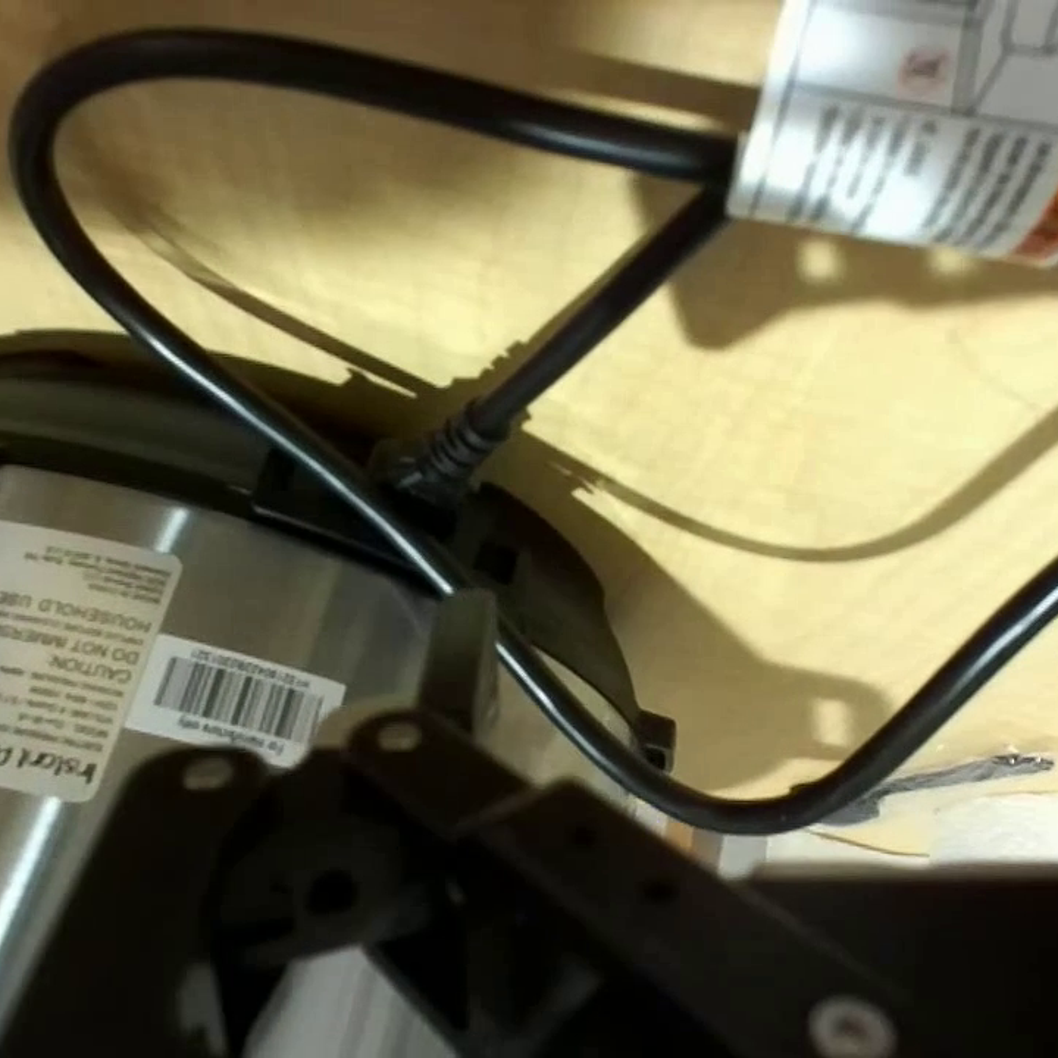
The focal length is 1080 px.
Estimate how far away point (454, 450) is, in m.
0.23
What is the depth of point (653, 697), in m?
0.42
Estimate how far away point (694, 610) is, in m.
0.34
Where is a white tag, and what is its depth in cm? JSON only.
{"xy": [224, 700], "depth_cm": 22.2}
